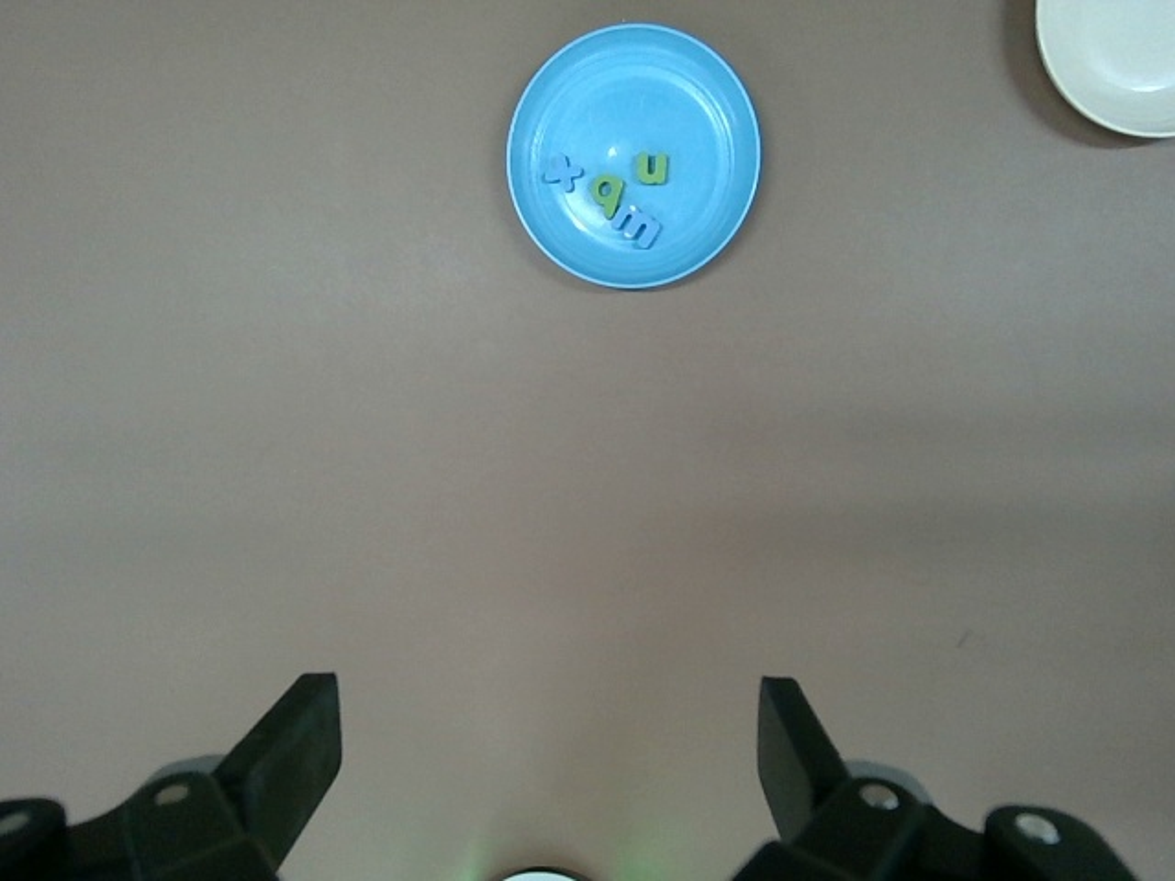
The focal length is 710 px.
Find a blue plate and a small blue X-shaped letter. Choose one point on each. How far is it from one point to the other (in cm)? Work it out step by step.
Blue plate: pixel (634, 129), depth ~ 57.0 cm
Small blue X-shaped letter: pixel (560, 173), depth ~ 57.9 cm
Gap across the image ~ 6.8 cm
Depth gap = 57.9 - 57.0 = 0.9 cm
Total distance = sqrt(gap across the image**2 + depth gap**2) = sqrt(6.8**2 + 0.9**2) = 6.9 cm
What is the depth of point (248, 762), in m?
0.12
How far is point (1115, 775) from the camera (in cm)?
64.6
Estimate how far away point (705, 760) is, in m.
0.67
